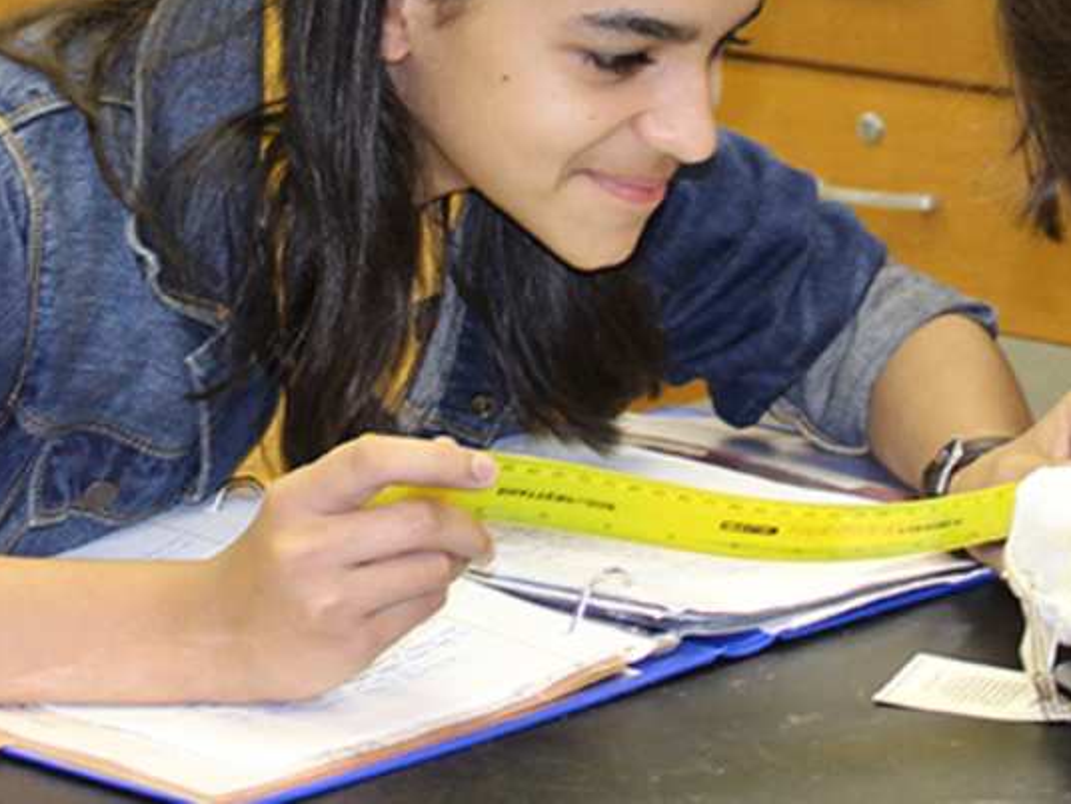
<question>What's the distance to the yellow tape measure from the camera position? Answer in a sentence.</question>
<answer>The distance from the camera to the yellow tape measure is 1.72 m.</answer>
